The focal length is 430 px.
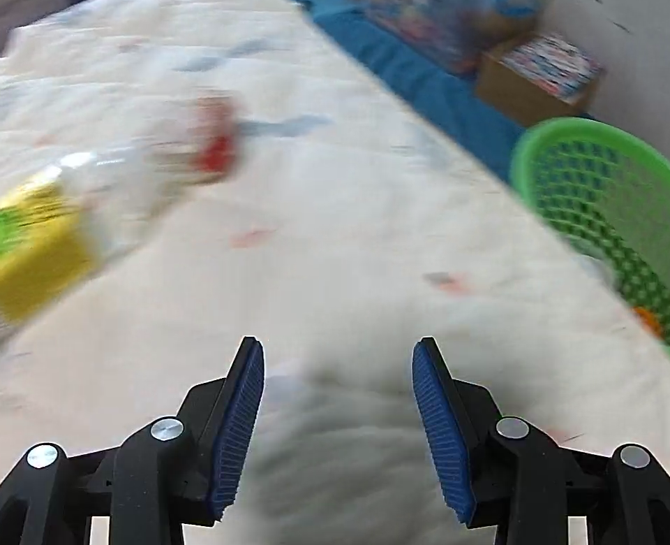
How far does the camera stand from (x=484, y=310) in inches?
8.32

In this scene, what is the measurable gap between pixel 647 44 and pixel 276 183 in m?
0.926

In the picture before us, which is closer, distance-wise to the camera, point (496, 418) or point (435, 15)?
point (496, 418)

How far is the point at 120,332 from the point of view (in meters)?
0.189

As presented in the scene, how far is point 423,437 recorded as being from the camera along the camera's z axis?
0.175 meters

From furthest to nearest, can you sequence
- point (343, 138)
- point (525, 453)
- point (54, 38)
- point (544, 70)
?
point (544, 70)
point (54, 38)
point (343, 138)
point (525, 453)

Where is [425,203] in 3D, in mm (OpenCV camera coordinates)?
(53, -40, 246)

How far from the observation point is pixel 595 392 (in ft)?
0.617

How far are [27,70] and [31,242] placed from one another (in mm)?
288

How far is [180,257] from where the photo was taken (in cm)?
21.4

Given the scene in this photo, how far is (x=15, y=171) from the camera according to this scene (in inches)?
9.47

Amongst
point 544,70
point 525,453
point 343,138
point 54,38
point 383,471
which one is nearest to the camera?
point 525,453

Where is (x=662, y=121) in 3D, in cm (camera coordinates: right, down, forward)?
(73.7, -32.0, 71.1)

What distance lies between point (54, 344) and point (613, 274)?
56.5 cm

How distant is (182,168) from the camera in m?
0.217

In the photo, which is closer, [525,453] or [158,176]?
[525,453]

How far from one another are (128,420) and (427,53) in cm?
98.2

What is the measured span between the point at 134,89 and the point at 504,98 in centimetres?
73.9

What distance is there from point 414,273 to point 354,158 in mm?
88

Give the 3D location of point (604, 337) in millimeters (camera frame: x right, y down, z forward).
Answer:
(151, 39, 205)

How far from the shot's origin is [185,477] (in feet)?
0.234

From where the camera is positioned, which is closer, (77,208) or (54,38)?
(77,208)

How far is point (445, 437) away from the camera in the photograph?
85 mm
